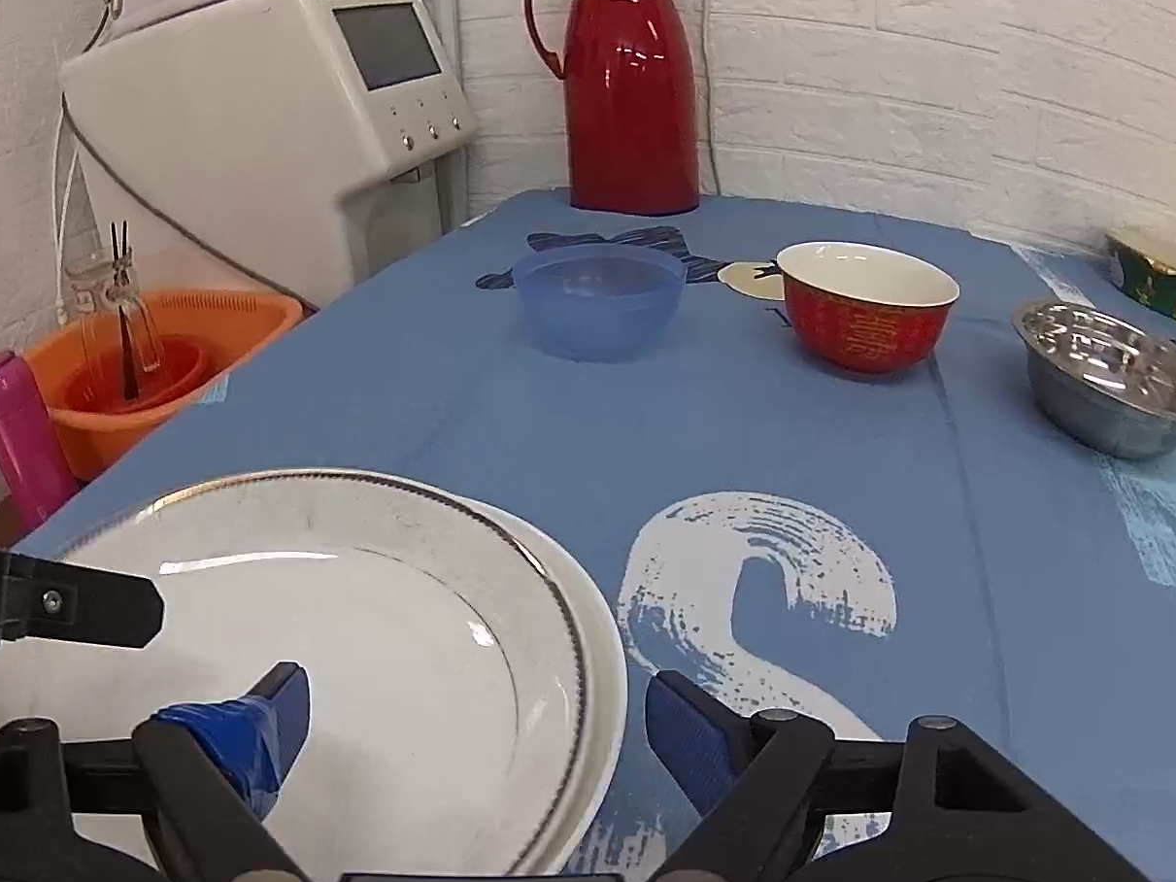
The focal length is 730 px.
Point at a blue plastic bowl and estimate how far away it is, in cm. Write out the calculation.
Pixel: (595, 303)
Edges: (522, 302), (679, 302)
Apparent span = 679 − 522 = 157 px
Actual span ≈ 8.6 cm
Distance from the camera = focal length × actual span / apparent span = 730 × 8.6 / 157 = 40.0 cm
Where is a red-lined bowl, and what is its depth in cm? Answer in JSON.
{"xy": [865, 307], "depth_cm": 32.0}
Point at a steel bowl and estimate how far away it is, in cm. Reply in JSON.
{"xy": [1081, 390], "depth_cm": 26.7}
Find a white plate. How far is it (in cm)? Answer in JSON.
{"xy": [445, 750], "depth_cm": 16.5}
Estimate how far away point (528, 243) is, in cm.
60.4
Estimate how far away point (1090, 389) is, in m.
0.26
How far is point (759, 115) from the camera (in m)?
0.66
